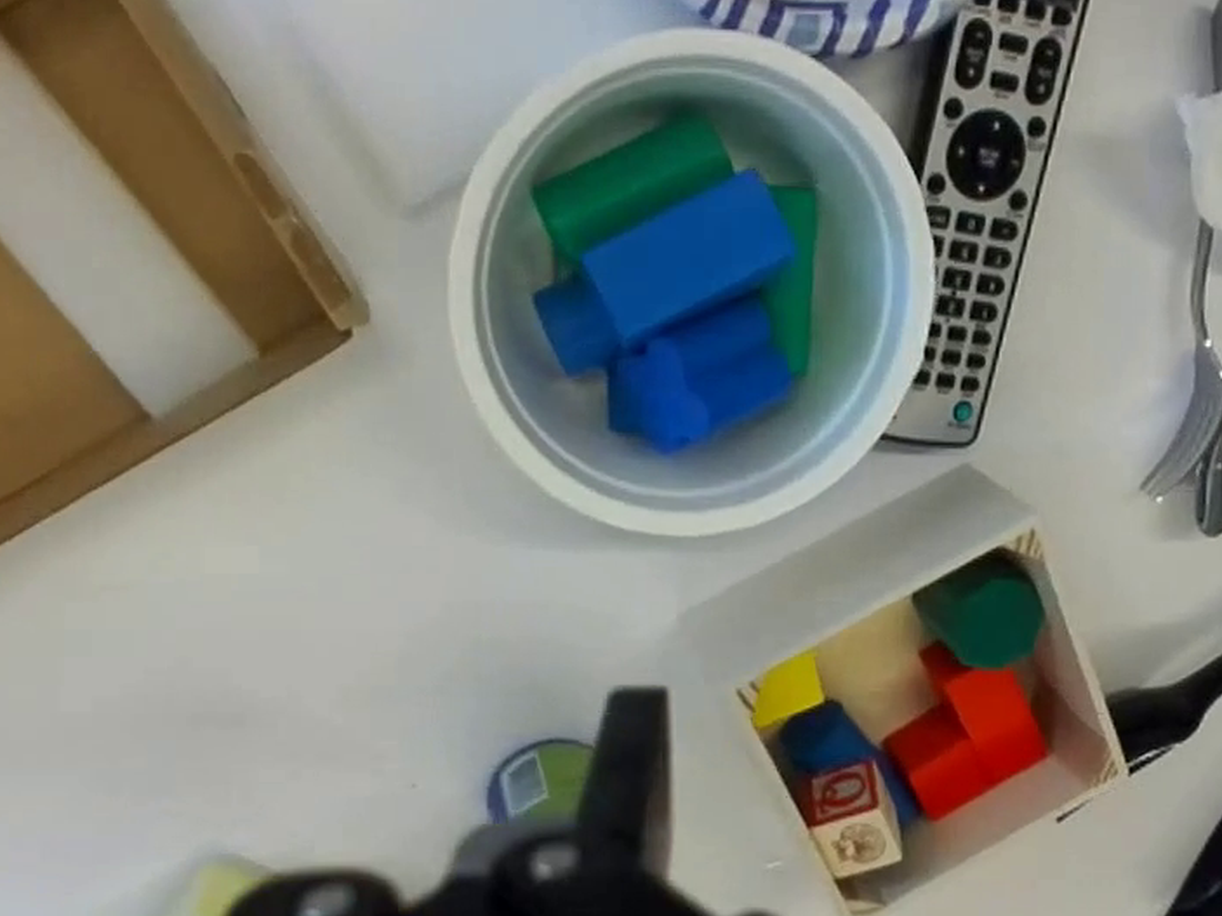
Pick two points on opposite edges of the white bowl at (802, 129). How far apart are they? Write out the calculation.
True size: about 15.6 cm
Edge pixels: (451, 282), (932, 282)
Size in the image = 932 - 451 = 481 px
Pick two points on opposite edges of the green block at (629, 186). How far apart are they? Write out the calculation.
True size: about 6.3 cm
Edge pixels: (545, 229), (721, 141)
Size in the image = sqrt((721 - 545)^2 + (229 - 141)^2) = 197 px
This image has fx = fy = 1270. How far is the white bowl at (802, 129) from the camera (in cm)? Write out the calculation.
Distance from the camera = focal length * true size / size in the image = 1270 * 15.6 / 481 = 41.2 cm
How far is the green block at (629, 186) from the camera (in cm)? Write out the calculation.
Distance from the camera = focal length * true size / size in the image = 1270 * 6.3 / 197 = 40.6 cm
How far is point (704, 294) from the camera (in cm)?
40.3
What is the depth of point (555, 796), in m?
0.492
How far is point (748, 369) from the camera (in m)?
0.434
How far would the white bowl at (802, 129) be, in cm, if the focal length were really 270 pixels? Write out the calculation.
Distance from the camera = focal length * true size / size in the image = 270 * 15.6 / 481 = 8.8 cm
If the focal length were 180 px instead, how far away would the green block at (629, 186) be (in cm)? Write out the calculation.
Distance from the camera = focal length * true size / size in the image = 180 * 6.3 / 197 = 5.8 cm
